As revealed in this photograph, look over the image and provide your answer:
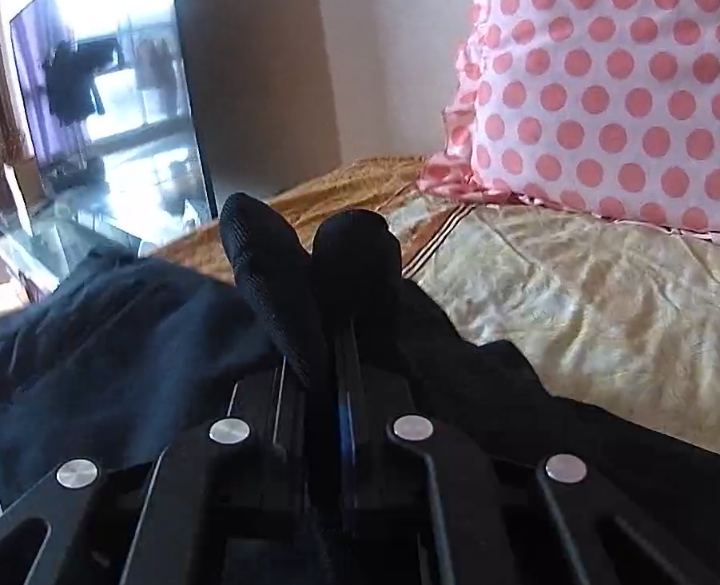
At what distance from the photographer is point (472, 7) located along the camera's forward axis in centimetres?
55.6

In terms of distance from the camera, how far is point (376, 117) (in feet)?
2.538

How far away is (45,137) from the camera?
55.01 inches

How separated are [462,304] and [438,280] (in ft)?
0.134

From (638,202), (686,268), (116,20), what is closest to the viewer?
(686,268)

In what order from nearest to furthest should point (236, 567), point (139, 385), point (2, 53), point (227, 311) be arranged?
point (236, 567), point (139, 385), point (227, 311), point (2, 53)

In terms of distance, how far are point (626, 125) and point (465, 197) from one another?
0.199 m

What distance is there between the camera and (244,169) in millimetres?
1051

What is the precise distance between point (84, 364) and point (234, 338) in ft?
0.359

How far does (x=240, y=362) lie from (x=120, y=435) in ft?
0.271

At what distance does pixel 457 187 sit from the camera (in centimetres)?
56.3

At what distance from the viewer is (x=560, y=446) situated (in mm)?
200

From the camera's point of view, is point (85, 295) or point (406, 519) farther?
point (85, 295)

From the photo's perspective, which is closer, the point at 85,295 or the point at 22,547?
the point at 22,547

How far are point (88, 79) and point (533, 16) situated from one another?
1067mm

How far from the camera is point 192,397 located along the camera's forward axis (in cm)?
25.5

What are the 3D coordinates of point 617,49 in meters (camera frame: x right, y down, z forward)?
(0.257, -0.222, 0.391)

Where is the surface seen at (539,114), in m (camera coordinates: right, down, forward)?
(0.187, -0.175, 0.461)

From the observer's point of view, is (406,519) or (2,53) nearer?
(406,519)

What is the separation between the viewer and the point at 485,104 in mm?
508

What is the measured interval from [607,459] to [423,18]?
0.640 meters

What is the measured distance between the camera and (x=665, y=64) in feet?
1.201

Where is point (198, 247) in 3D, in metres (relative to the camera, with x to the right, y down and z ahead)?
(-0.174, -0.046, 0.513)
